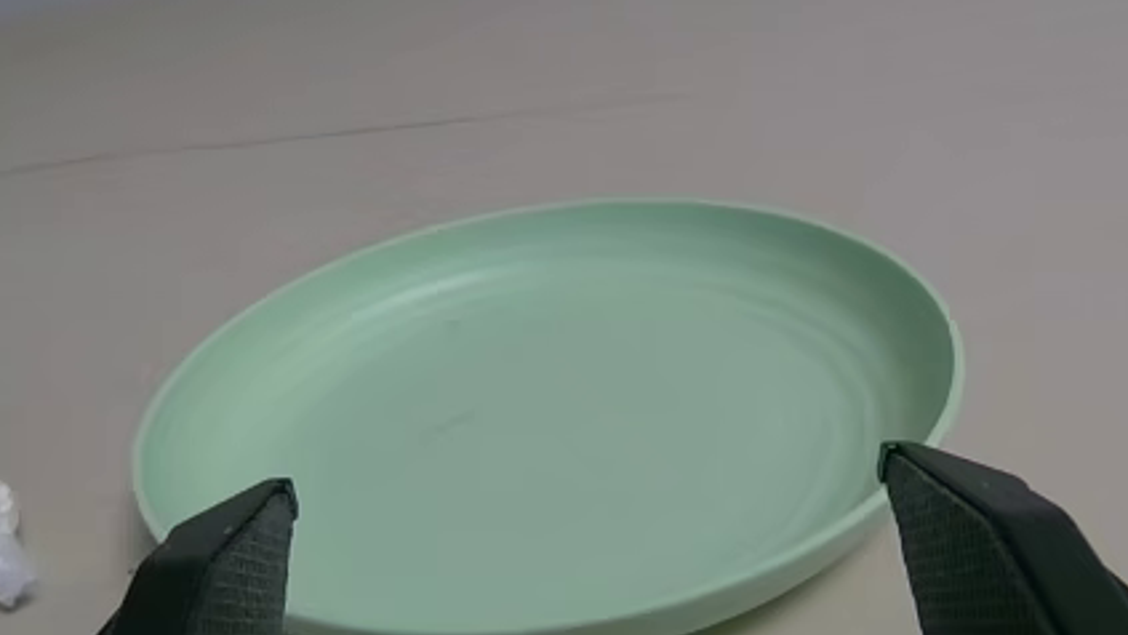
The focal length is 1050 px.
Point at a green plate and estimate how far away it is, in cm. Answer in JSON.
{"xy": [572, 433], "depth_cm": 26.3}
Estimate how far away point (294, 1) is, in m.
0.860
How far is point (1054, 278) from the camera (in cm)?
30.3
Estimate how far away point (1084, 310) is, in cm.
28.6
